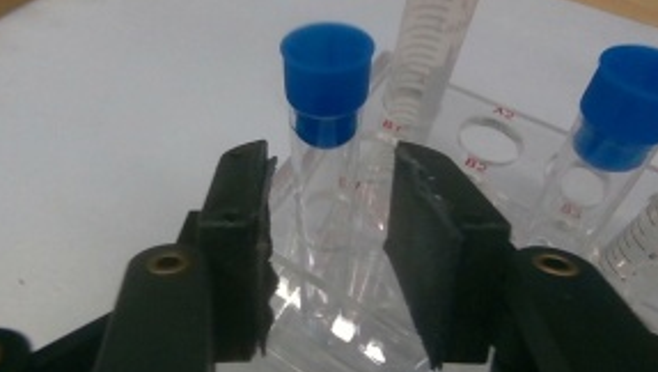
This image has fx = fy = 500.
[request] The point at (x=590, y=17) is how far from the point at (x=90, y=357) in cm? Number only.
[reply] 33.3
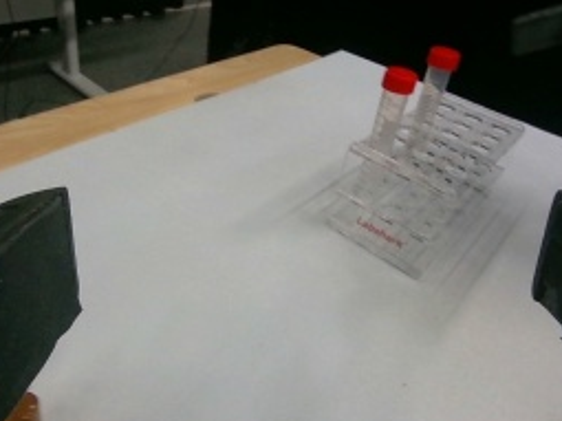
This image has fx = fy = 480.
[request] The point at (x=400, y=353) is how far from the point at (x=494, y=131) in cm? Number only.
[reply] 20.9
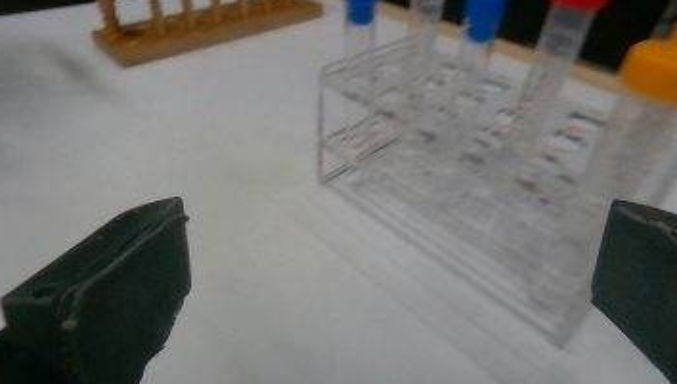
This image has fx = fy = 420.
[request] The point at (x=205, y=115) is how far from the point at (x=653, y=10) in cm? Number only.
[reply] 214.5
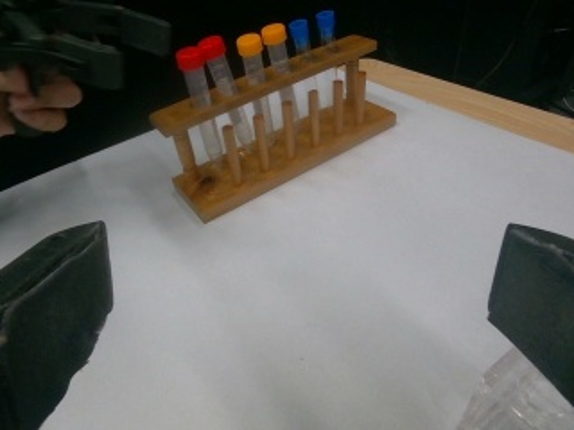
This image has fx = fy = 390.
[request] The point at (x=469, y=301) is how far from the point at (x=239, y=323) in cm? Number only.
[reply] 15.3
